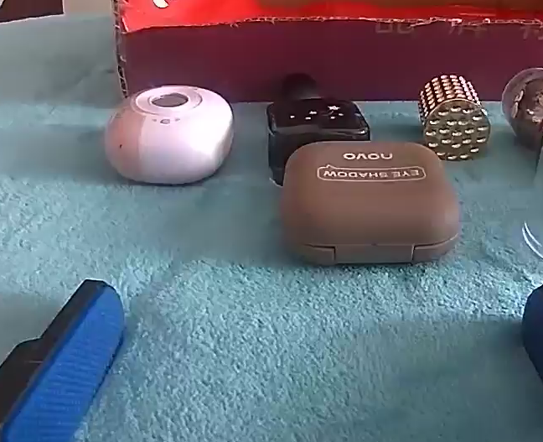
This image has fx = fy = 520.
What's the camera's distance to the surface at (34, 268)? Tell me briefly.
Close to 0.135 metres.
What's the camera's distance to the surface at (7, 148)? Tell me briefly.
Close to 0.205 metres.
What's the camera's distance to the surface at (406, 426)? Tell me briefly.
Close to 0.090 metres.
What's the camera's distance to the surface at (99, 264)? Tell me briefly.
Close to 0.137 metres.
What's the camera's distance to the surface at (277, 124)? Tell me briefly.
Close to 0.172 metres.
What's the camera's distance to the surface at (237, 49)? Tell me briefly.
Close to 0.219 metres.
